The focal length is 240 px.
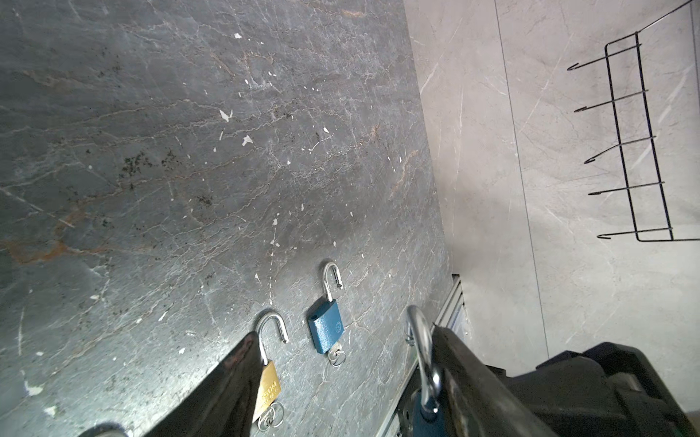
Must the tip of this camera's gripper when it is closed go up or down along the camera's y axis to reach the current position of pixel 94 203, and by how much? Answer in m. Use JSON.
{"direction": "up", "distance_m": 0.053}

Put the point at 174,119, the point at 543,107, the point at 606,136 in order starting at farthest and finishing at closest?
the point at 543,107
the point at 606,136
the point at 174,119

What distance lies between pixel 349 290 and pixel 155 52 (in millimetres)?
275

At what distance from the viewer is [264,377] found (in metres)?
0.194

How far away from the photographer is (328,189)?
0.294 metres

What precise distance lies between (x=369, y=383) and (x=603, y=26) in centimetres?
69.6

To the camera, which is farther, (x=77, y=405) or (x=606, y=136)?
(x=606, y=136)

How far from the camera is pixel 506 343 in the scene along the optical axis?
0.647 meters

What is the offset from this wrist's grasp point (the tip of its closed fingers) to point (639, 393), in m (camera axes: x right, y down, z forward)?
(0.118, 0.020, 0.006)

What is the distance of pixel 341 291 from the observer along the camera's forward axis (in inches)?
11.54

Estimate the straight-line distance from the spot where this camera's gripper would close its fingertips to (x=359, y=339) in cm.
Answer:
24.0

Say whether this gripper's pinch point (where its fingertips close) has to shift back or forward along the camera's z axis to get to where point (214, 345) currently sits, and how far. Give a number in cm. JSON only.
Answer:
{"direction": "forward", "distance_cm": 8.3}

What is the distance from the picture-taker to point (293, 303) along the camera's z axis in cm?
23.5

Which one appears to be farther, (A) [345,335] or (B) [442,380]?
(A) [345,335]

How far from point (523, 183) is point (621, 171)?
153 mm

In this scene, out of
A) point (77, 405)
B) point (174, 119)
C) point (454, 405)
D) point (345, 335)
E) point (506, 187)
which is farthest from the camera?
point (506, 187)

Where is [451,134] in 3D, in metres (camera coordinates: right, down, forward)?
(0.262, -0.176, 0.633)

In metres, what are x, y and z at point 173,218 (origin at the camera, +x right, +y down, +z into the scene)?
(-0.120, 0.007, 0.166)

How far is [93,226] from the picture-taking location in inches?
5.36

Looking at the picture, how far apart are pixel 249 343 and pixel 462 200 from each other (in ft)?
2.146

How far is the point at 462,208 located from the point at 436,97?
0.278 m

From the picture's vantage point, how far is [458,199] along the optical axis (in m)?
0.650

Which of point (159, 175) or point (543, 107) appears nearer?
point (159, 175)

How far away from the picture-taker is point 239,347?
84 millimetres

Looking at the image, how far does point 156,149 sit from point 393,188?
0.339m

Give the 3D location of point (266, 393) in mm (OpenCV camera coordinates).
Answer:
(-66, 138, 194)

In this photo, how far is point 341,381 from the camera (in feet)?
0.904
